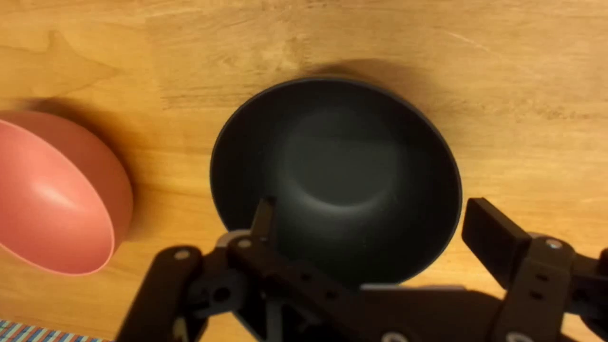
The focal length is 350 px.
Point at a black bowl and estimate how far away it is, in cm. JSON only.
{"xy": [339, 156], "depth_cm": 28.5}
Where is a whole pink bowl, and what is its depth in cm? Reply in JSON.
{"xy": [52, 190], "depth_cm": 38.5}
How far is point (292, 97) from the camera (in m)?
0.236
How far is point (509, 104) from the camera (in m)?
0.249
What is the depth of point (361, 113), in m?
0.261
